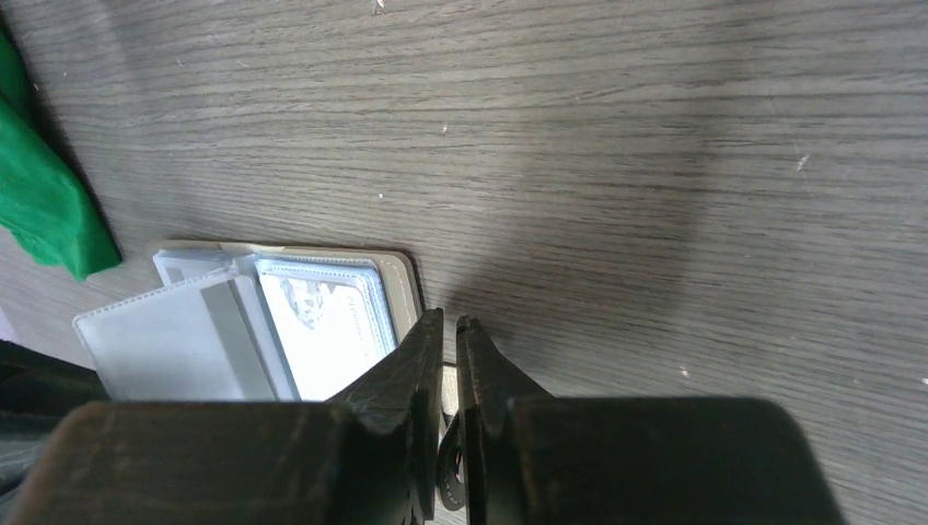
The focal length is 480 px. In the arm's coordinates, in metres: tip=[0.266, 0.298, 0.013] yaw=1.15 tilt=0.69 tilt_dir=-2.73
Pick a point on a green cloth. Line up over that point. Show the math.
Green cloth: pixel (49, 218)
Going straight down, the gripper lands at: (454, 320)
Error right in the image ≈ -0.252 m
Error up in the image ≈ -0.003 m
Image right, in the arm's axes = (cos(yaw), sin(yaw)) = (cos(1.15), sin(1.15)) = (0.408, 0.913)
Image up, in the arm's axes = (-sin(yaw), cos(yaw)) = (-0.913, 0.408)
Move = error right × image right + error up × image up = -0.252 × (0.408, 0.913) + (-0.003) × (-0.913, 0.408) = (-0.100, -0.231) m
Goal = tip + move = (0.266, 0.298) + (-0.100, -0.231) = (0.166, 0.067) m
Distance to move = √((-0.100)² + (-0.231)²) = 0.252 m
Already lined up (within 0.02 m)? 0.252 ≥ 0.02, so no
